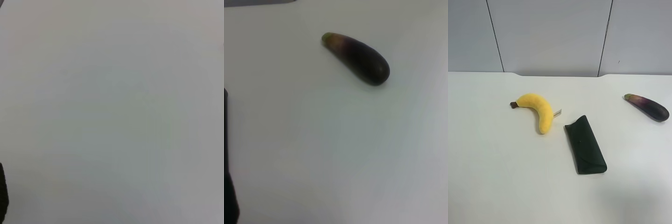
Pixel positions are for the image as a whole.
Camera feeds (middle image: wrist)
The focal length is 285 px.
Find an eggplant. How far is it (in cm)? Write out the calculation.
Location: (356, 58)
Opposite edges: (346, 67), (366, 44)
Size in the image = √((366 − 346)² + (67 − 44)²) = 30 px
Physical size ≈ 5.1 cm
Depth = focal length × physical size / size in the image = 285 × 5.1 / 30 = 48.5 cm
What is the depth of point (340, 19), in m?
0.54
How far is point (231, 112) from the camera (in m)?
0.43
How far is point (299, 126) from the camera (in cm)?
41.8
